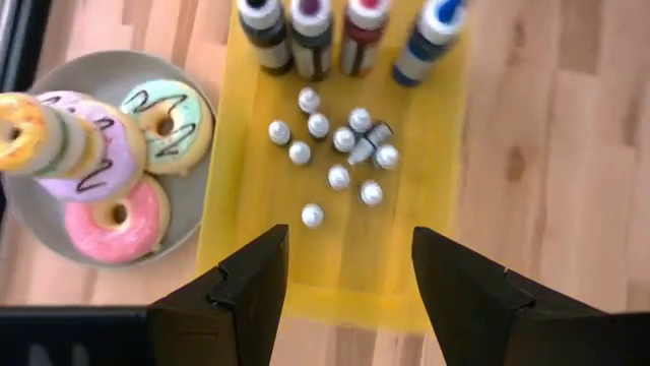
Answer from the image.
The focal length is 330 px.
Should a rope on the round plate at [103, 74] be pulled leftwards to centre it in the frame?
[a] no
[b] yes
Answer:
[a]
Would the round plate at [103, 74] mostly fit inside a crop of the image's right half?
[a] yes
[b] no
Answer:
[b]
